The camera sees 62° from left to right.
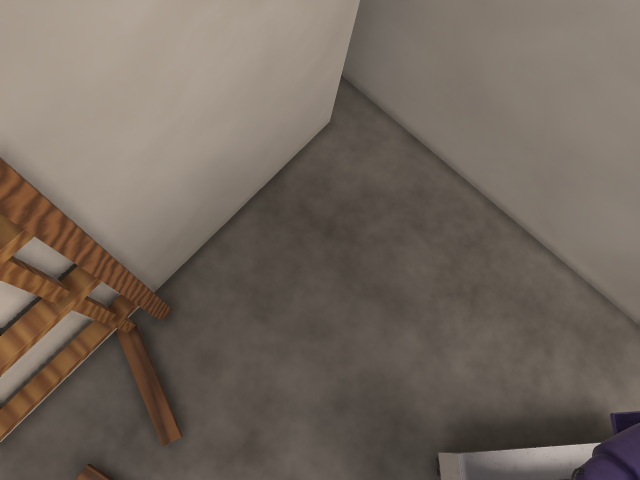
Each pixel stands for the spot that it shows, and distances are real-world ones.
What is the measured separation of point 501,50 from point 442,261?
74.4 centimetres

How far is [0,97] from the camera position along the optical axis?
0.644 m

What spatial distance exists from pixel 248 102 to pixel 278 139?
15.08 inches

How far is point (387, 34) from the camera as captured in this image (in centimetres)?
166.2

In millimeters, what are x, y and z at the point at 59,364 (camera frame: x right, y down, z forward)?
(-678, 324, 1373)

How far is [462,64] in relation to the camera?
153.0cm

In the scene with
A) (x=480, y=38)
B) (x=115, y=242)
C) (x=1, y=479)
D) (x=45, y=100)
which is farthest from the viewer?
(x=1, y=479)

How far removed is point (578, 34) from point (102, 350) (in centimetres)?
158.2

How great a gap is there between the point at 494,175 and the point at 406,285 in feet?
1.589

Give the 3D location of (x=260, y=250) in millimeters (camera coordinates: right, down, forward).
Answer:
(-203, 36, 1803)

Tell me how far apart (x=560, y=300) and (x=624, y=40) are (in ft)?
3.258

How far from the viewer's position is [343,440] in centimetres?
166.5

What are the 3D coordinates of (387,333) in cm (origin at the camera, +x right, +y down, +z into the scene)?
(22.7, 31.4, 177.2)

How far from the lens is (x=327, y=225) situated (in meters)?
1.853

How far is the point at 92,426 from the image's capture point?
1.601 metres

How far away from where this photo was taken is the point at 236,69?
108.2 centimetres

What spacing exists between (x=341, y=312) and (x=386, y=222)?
36.3 cm

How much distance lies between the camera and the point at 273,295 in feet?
5.795

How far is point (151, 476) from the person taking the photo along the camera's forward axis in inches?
62.24

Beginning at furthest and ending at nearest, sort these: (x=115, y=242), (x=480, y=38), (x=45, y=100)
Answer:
(x=480, y=38) → (x=115, y=242) → (x=45, y=100)

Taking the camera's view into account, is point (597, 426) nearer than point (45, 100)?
No

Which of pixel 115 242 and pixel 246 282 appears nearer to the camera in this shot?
pixel 115 242

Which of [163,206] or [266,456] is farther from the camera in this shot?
[266,456]
